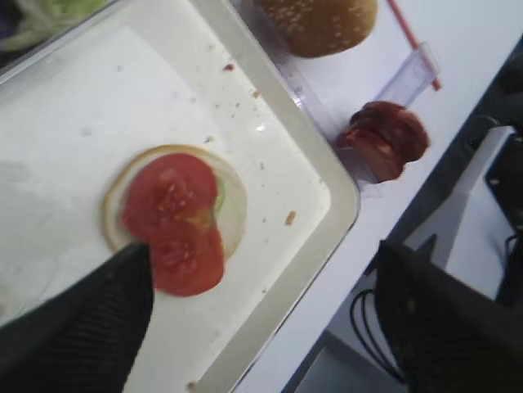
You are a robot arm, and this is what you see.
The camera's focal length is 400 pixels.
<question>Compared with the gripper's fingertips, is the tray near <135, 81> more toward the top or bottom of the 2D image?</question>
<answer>top</answer>
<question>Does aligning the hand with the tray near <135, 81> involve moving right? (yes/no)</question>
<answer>no</answer>
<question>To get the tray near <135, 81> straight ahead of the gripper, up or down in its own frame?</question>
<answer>up</answer>
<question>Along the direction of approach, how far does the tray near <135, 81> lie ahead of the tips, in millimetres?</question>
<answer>~157 mm</answer>
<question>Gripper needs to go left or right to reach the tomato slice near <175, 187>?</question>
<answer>left</answer>
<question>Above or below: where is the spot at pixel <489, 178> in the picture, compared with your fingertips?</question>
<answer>above</answer>
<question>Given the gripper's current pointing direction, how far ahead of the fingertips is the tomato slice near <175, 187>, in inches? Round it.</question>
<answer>~5 in</answer>
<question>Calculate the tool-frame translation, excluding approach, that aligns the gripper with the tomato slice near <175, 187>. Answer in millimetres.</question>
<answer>52 mm to the left / 23 mm down</answer>
